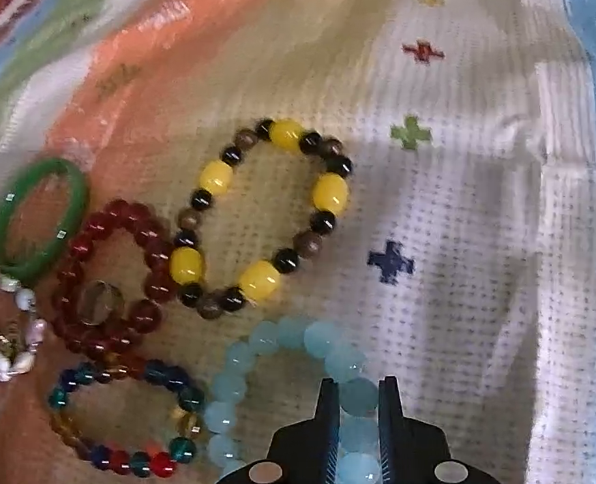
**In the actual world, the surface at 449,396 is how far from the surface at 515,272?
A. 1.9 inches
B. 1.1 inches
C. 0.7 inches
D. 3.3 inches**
A

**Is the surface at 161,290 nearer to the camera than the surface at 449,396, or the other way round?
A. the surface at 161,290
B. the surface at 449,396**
B

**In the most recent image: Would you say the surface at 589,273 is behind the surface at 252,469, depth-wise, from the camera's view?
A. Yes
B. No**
A

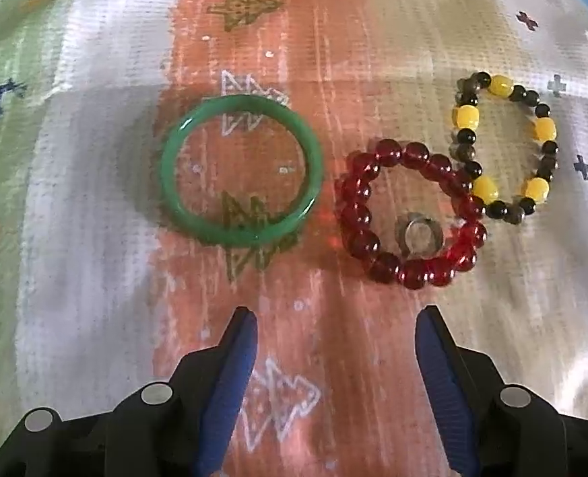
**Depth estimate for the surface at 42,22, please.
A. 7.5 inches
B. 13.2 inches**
A

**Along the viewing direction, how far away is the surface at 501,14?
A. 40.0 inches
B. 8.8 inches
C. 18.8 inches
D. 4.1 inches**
B

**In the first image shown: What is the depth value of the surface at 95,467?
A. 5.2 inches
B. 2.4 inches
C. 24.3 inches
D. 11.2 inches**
A

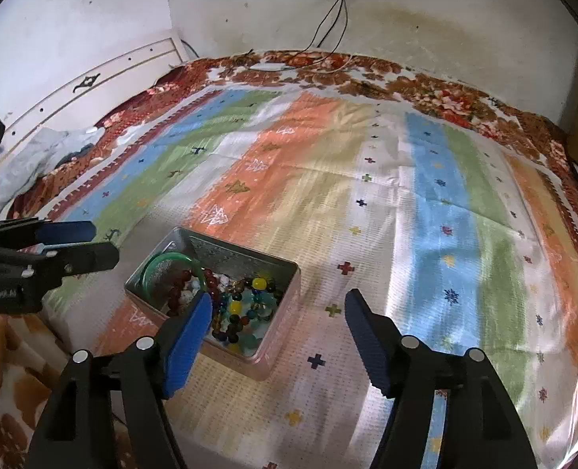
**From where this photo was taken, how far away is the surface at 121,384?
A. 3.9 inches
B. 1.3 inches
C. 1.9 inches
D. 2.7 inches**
C

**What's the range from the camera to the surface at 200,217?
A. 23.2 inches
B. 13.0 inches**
B

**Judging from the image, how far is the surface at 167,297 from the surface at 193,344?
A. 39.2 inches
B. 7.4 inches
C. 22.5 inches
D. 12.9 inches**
B

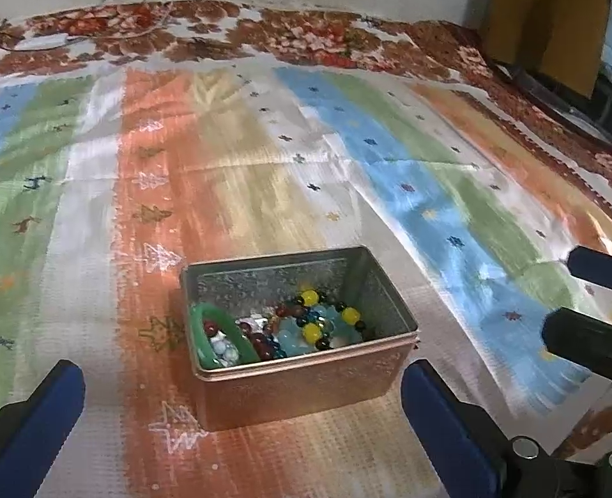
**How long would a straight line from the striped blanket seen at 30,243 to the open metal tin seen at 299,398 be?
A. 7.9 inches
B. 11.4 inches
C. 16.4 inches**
B

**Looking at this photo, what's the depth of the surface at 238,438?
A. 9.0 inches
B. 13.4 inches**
A

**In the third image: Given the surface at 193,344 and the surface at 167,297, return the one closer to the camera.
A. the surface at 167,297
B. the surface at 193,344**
B

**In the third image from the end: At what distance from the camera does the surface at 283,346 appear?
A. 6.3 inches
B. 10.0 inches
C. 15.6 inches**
A

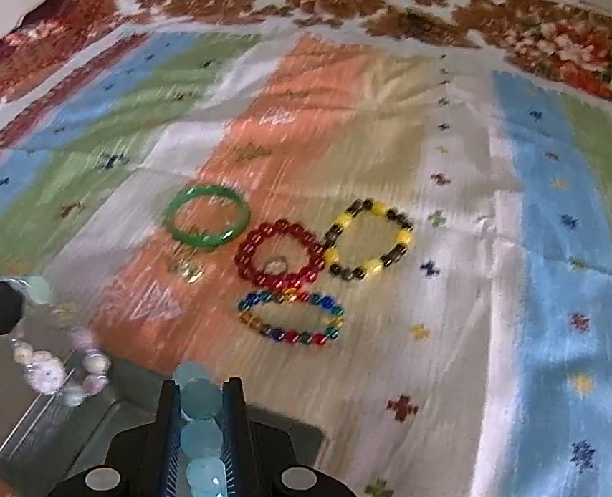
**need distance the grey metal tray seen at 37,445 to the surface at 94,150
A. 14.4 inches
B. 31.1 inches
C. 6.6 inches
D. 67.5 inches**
A

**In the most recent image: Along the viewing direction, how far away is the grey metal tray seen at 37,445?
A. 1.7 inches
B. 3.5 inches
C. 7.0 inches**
C

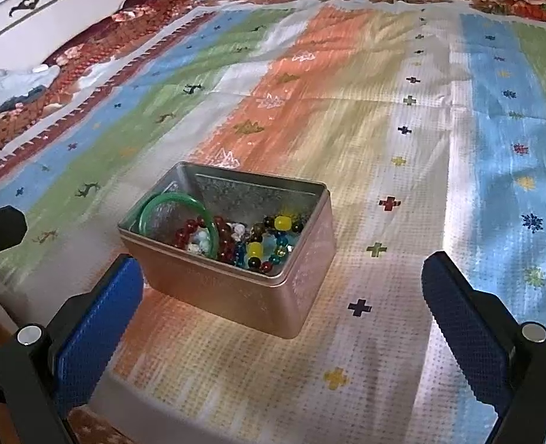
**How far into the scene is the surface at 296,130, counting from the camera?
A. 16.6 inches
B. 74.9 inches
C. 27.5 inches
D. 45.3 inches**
A

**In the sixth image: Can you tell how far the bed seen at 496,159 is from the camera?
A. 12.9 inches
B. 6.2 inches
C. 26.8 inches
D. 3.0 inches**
A

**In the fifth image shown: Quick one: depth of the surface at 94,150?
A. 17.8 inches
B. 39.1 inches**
A

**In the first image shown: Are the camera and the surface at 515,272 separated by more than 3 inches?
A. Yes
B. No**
A

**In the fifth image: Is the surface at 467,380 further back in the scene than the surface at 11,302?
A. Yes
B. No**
A

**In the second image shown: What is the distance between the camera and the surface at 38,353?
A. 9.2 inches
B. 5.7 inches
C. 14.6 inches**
B

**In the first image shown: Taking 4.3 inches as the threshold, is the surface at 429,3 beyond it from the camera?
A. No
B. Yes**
B

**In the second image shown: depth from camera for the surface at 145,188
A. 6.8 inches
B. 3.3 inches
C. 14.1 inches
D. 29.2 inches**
A

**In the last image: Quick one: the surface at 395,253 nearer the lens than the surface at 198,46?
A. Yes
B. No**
A

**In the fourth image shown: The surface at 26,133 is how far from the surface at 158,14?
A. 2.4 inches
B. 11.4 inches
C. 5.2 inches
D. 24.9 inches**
D

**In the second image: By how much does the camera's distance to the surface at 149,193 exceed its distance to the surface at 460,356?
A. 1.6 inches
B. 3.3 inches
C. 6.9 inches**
B

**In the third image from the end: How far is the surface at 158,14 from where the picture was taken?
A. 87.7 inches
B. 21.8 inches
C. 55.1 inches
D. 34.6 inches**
D

